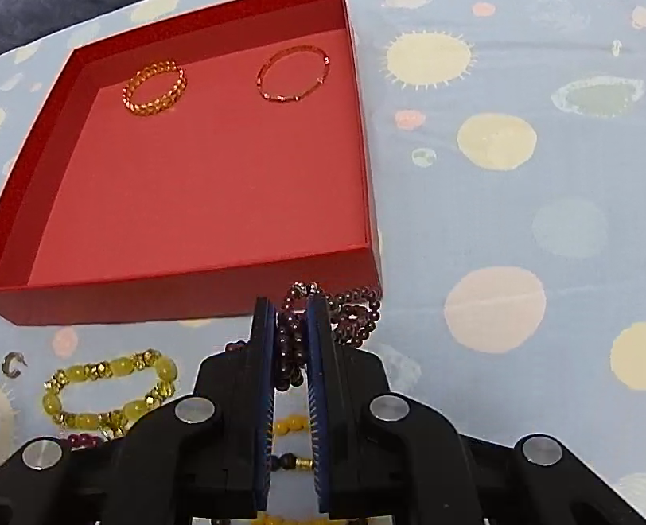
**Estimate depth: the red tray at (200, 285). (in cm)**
22.2 cm

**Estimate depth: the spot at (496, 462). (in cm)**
7.6 cm

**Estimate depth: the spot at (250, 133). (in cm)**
32.1 cm

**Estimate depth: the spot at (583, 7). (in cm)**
31.5 cm

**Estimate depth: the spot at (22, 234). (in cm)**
29.5 cm

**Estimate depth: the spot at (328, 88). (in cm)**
32.6 cm

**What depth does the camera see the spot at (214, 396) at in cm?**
9.1 cm

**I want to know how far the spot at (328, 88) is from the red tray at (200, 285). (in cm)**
17.8 cm

